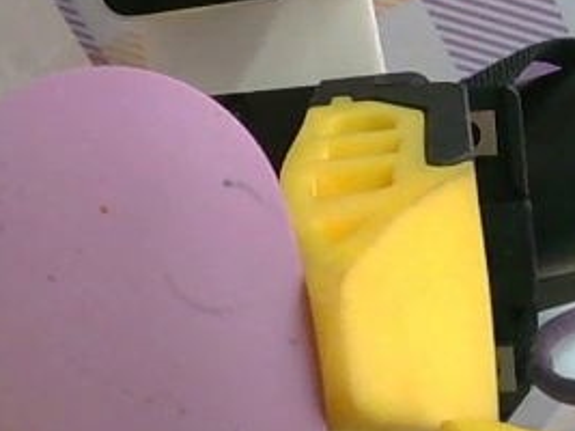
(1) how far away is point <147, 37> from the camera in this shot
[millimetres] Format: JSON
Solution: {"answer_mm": 176}
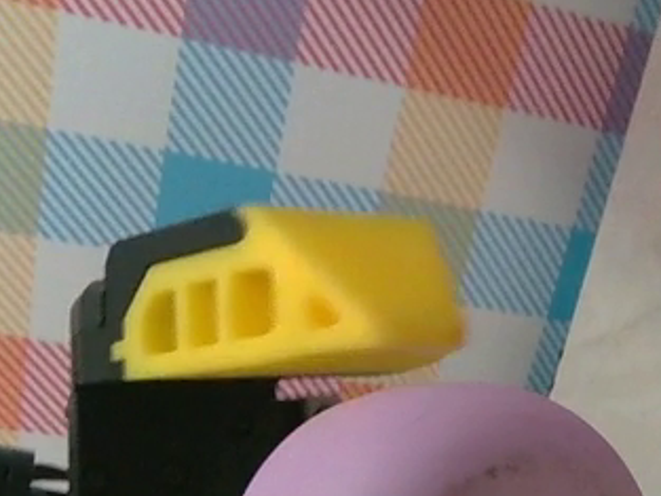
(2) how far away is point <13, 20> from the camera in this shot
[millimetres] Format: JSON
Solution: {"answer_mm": 643}
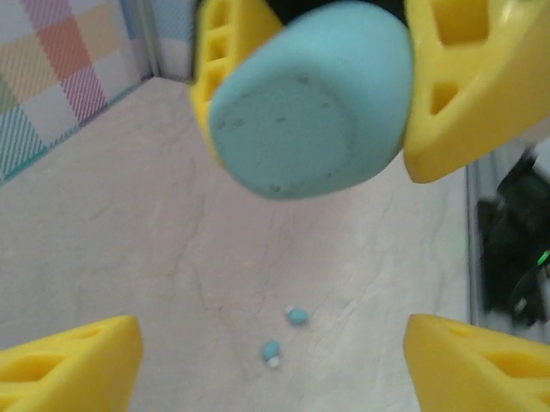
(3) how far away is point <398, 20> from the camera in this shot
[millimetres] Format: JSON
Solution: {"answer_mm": 72}
